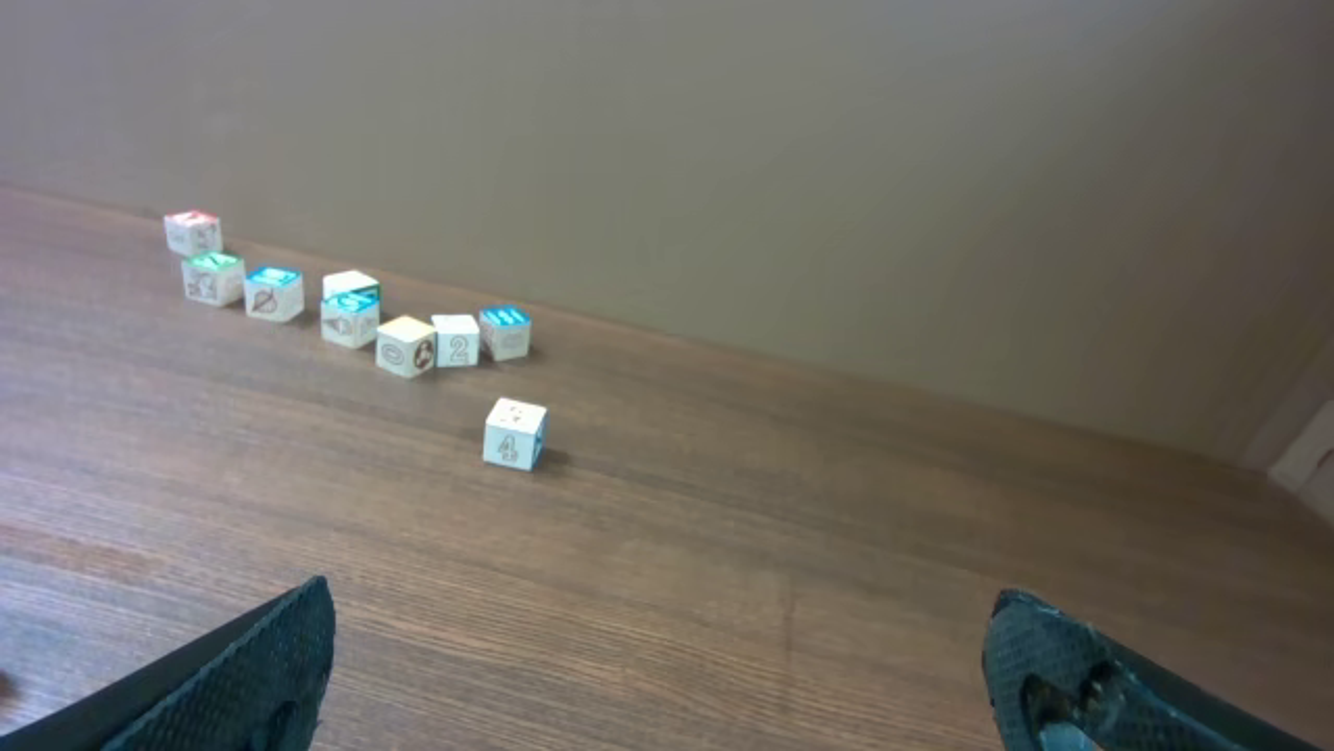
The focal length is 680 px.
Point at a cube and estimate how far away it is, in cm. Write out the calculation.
Pixel: (515, 420)
Opposite edges: (509, 465), (519, 403)
Size in pixels = sqrt((519 - 509)**2 + (465 - 403)**2) = 63 px
True size ~ 3.7 cm
Distance = focal length * true size / size in pixels = 680 * 3.7 / 63 = 39.9 cm
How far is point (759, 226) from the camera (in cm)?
58.5
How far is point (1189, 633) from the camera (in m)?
0.396
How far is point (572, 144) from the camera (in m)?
0.570
